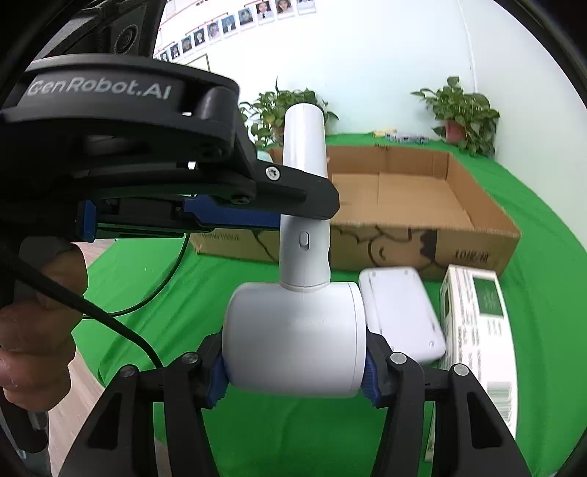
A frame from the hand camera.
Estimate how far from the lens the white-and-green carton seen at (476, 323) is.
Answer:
About 12.4cm.
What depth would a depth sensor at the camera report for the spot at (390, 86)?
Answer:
About 94.7cm.
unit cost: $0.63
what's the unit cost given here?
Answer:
the unit cost is $0.63.
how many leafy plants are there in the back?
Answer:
two plants
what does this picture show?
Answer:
a black gripper is holding a smooth white object with a handle over a green table that has an open box and a few other items on it.
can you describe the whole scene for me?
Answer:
a hand-held black gripper reaches in from the left and grips a white object with an upright handle. below and behind it is a green surface with an open cardboard box, a white rounded case and a white carton with a green patch. some leafy greenery and a row of small photos can be seen by the white wall at the back.
